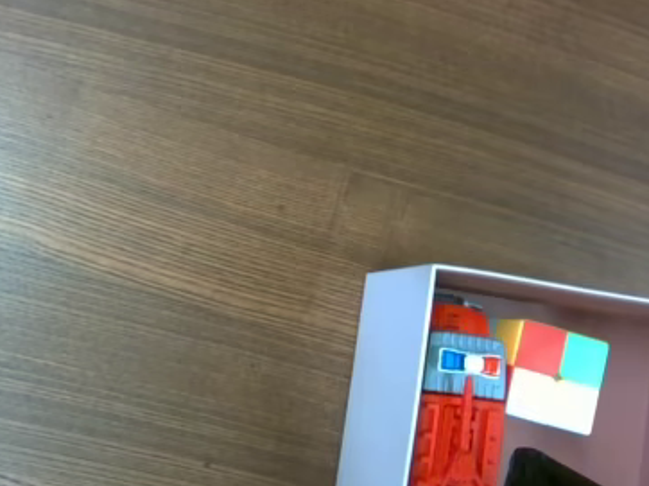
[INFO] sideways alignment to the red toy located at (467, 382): right: 10.6 centimeters
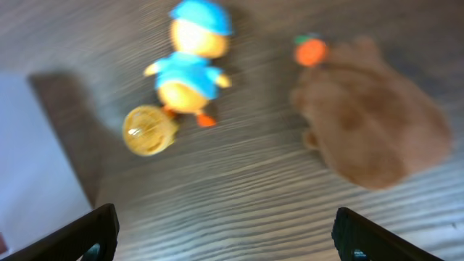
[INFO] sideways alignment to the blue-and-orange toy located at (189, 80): left: 3.6 centimeters
